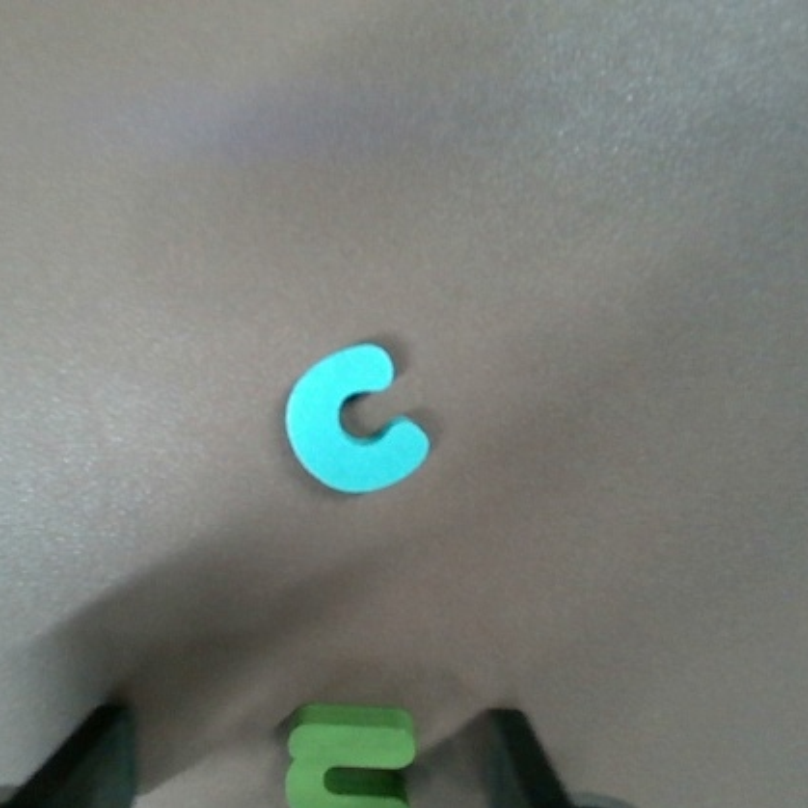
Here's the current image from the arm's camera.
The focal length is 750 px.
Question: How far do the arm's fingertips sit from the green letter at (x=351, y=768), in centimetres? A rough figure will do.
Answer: 2 centimetres

